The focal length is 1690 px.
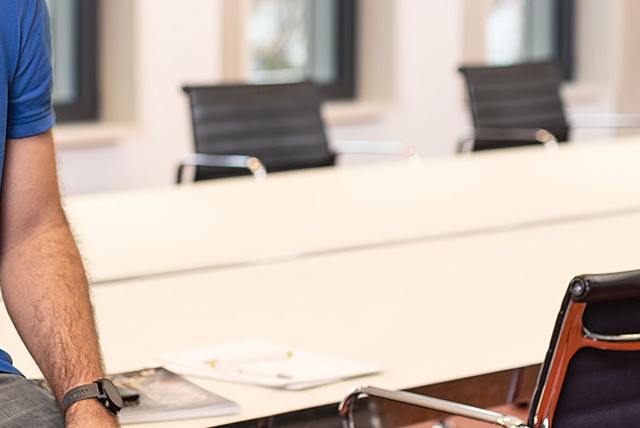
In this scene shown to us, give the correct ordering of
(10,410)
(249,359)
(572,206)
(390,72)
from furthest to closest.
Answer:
1. (390,72)
2. (572,206)
3. (249,359)
4. (10,410)

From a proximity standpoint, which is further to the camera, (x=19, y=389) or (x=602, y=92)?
(x=602, y=92)

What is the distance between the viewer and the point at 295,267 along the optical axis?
3.15 meters

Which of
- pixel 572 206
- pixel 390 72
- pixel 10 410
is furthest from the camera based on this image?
pixel 390 72

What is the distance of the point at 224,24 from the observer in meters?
6.76

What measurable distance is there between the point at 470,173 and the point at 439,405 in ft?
7.76

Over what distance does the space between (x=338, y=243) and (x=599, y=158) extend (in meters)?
1.61

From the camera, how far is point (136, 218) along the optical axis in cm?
365

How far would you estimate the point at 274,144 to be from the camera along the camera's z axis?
4.89m

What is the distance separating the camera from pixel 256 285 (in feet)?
9.79

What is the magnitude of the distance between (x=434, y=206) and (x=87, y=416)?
2107 mm

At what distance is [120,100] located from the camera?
6598mm

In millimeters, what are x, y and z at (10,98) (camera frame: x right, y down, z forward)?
(-368, -137, 1985)

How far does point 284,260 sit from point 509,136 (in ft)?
7.71

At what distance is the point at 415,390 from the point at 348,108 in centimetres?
512

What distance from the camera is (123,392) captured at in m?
2.12

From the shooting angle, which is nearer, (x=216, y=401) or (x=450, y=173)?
(x=216, y=401)

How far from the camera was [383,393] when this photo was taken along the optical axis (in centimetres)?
213

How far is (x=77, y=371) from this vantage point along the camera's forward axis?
1925 mm

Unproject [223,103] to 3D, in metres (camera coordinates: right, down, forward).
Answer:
(-0.28, -0.32, 4.82)

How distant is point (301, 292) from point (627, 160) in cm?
206

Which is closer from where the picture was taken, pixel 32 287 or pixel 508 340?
pixel 32 287

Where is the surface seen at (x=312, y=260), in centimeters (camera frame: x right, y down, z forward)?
(-2, 9, 323)
